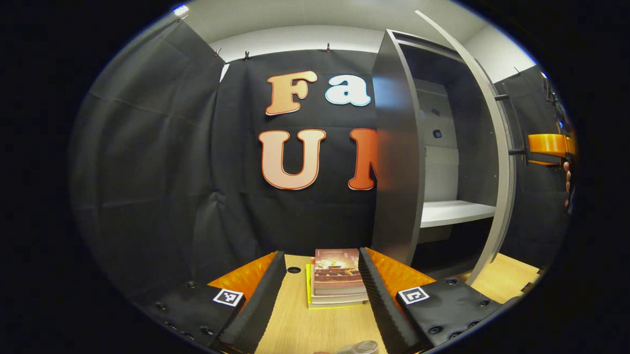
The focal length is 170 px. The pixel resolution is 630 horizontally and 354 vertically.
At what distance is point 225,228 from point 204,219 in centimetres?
13.3

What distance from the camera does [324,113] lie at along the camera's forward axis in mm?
742

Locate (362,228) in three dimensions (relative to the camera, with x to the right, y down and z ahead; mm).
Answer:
(216, 268, 722)

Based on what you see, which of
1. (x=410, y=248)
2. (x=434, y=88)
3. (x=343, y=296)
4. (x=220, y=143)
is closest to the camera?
(x=410, y=248)

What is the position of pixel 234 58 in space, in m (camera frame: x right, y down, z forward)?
(-0.559, -0.904, 0.779)

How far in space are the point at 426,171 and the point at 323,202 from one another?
0.455 metres

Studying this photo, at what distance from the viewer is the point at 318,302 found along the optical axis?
37.2 cm

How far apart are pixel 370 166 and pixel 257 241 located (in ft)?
2.430

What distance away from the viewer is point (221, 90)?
2.400 ft

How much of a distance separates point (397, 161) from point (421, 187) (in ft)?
0.479

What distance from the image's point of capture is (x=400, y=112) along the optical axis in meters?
0.372

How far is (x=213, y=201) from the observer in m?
0.725

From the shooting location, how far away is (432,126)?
543 mm

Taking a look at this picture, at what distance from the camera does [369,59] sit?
0.749 metres

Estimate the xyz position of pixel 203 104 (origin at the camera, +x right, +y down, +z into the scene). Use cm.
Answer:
(-56.7, -41.2, 65.0)

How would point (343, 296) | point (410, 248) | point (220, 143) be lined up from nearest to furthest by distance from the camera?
point (410, 248)
point (343, 296)
point (220, 143)

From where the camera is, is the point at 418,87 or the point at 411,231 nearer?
the point at 411,231

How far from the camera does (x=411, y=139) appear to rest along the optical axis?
0.324m

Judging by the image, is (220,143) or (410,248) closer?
(410,248)

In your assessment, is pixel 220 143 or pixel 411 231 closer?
pixel 411 231

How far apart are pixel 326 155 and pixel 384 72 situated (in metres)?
0.457

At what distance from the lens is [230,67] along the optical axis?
0.742m

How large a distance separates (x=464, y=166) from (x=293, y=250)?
35.52 inches
